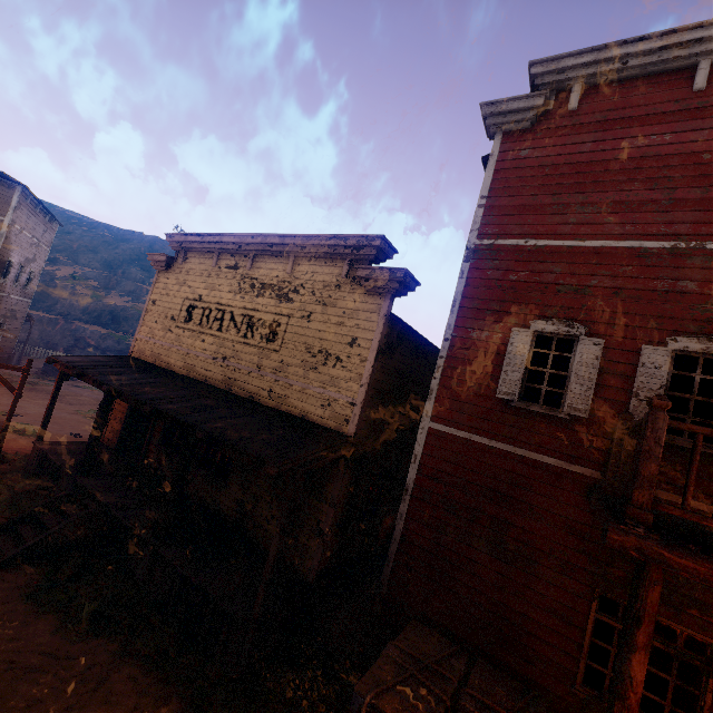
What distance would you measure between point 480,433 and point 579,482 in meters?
1.72

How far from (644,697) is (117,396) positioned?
43.8 feet

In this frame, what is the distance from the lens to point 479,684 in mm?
5012

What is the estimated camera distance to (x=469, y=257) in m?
7.61

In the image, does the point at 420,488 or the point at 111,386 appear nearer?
the point at 420,488

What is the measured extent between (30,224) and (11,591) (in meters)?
24.5

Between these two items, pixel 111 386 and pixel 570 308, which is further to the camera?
pixel 111 386

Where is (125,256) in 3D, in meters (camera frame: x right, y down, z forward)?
(-36.90, -15.92, 56.91)

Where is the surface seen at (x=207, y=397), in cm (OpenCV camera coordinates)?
(-391, 107, 937)

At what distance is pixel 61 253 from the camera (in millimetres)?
50188

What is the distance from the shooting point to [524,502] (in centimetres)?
621

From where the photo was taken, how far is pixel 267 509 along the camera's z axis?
8.70 meters

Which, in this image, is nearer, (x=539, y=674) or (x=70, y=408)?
(x=539, y=674)

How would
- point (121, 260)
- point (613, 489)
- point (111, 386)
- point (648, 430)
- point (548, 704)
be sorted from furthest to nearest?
point (121, 260) → point (111, 386) → point (548, 704) → point (613, 489) → point (648, 430)

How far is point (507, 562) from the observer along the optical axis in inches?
242

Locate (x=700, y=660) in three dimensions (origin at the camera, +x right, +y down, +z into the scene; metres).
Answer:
(4.68, 4.13, 4.85)

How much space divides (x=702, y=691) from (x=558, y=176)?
331 inches

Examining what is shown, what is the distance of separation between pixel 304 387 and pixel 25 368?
998 centimetres

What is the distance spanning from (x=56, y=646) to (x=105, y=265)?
61166mm

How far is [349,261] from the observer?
8.97 m

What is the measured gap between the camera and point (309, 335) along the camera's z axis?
30.2ft

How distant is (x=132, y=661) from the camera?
5.92 metres

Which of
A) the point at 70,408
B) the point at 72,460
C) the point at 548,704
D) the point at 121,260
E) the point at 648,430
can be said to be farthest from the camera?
the point at 121,260
